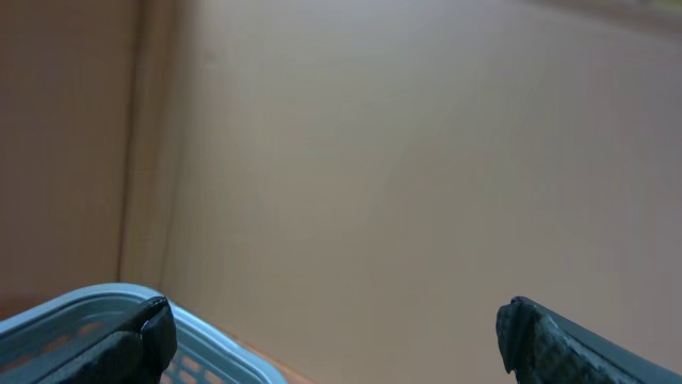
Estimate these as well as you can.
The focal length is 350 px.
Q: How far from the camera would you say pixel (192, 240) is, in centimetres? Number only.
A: 76.5
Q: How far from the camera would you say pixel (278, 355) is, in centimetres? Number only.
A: 74.1
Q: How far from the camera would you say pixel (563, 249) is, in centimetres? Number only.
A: 50.6
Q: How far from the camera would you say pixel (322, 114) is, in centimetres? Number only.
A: 60.0
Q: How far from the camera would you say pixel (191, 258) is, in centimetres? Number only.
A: 77.6
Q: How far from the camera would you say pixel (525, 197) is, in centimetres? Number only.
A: 51.1
